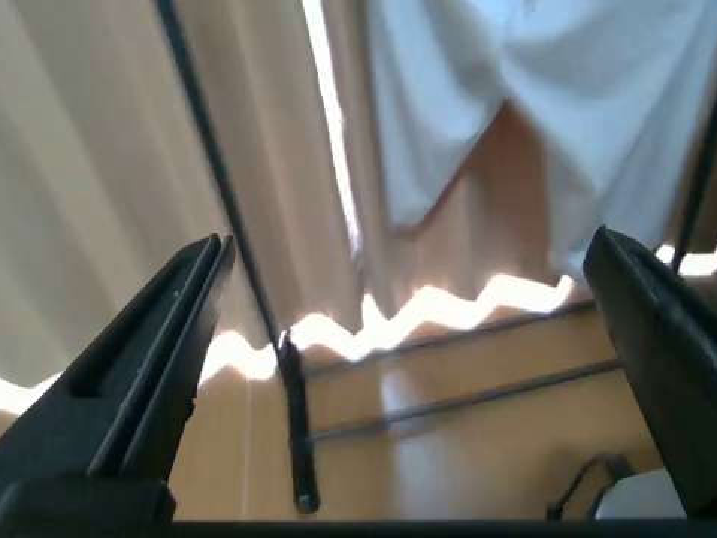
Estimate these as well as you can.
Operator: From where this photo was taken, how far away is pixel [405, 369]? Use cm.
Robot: 99.9 cm
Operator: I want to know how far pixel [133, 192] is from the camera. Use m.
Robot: 0.828 m
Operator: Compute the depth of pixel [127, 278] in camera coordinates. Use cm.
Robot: 93.9 cm
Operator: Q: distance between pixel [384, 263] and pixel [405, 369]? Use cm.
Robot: 22.3 cm
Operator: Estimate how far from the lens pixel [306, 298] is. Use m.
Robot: 1.017 m
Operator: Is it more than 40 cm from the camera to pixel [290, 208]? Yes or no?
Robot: Yes
